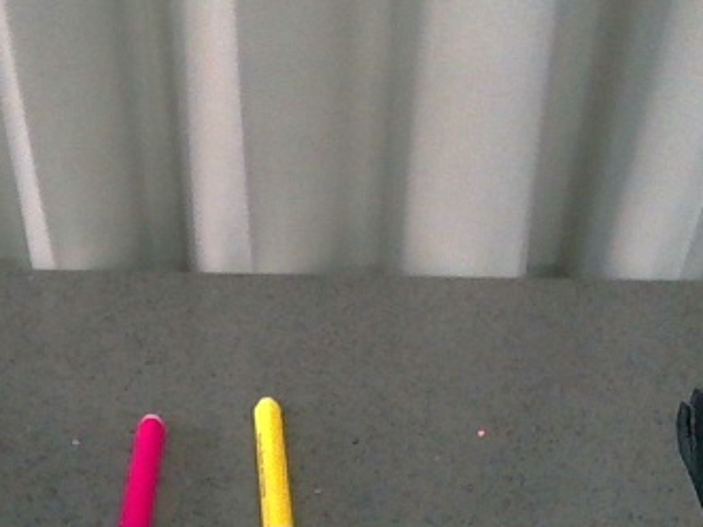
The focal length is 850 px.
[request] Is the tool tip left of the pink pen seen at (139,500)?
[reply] No.
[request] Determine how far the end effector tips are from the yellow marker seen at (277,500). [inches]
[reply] 14.4 in.
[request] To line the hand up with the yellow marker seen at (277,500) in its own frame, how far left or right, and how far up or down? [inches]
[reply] 0.1 in right, 11.1 in down.
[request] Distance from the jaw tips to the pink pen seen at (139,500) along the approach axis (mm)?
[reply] 231 mm.
